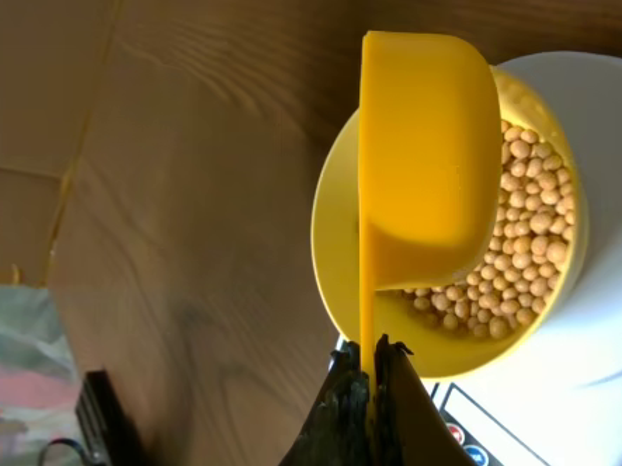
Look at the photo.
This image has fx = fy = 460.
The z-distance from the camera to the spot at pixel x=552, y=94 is 18 cm.
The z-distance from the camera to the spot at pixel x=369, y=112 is 9 cm.
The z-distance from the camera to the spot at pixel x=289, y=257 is 36 cm.
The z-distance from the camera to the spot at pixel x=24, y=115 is 77 cm.
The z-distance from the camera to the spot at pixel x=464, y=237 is 9 cm.
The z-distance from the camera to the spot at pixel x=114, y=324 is 61 cm.
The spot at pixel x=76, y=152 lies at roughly 84 cm from the camera.
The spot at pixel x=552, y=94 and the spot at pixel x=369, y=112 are 12 cm apart.
